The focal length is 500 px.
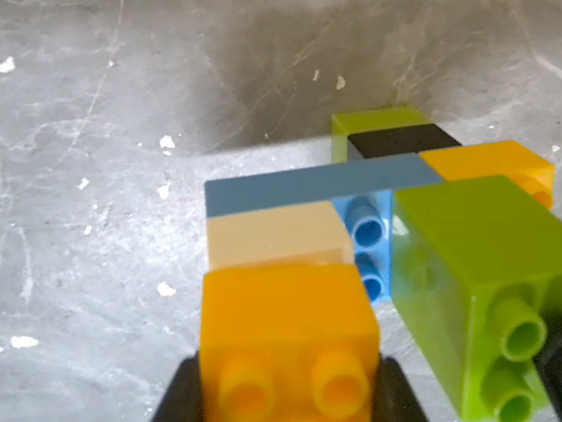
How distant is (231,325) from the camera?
0.096 m

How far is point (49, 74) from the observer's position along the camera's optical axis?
0.505ft

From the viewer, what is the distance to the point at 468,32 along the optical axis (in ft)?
0.573

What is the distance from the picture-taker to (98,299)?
19.4 centimetres

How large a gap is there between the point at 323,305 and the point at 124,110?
0.331ft

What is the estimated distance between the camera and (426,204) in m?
0.125

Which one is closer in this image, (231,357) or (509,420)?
(231,357)

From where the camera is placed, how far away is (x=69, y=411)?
215 mm

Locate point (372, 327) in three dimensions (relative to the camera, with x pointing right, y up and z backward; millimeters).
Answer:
(17, -19, -96)

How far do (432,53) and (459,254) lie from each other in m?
0.093

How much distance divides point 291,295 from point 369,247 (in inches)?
1.49

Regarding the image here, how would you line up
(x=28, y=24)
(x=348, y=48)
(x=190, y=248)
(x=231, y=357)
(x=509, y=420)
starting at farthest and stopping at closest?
(x=190, y=248), (x=348, y=48), (x=28, y=24), (x=509, y=420), (x=231, y=357)

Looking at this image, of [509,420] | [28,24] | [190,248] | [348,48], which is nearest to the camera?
[509,420]

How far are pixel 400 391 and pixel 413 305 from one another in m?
0.040

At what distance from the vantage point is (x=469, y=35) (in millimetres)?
175

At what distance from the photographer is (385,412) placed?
0.085 m

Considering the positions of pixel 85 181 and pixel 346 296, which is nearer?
pixel 346 296

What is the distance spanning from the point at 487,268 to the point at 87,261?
0.456ft

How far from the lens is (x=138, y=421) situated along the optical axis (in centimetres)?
22.4

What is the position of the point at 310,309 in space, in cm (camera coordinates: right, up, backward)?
(0.6, -1.6, -9.8)

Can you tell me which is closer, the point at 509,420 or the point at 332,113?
the point at 509,420

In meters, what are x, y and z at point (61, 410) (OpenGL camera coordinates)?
(-0.087, -0.071, -0.213)

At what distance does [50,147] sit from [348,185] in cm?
10.1
